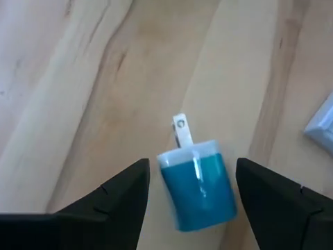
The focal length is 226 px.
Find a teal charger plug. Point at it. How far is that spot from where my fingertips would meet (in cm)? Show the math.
Where the fingertips would meet: at (194, 166), depth ≈ 11.0 cm
Teal charger plug: at (197, 187), depth ≈ 9.3 cm
Ahead = object depth − fingertip depth = 9.3 − 11.0 = -1.7 cm
Right of the fingertips ≈ 0.0 cm
Down from the fingertips ≈ 0.6 cm
Straight-line distance = √(ahead² + right² + down²) = √((-1.7)² + 0.0² + 0.6²) = 1.8 cm
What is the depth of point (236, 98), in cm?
12.9
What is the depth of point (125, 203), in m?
0.069
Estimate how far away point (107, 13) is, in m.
0.142
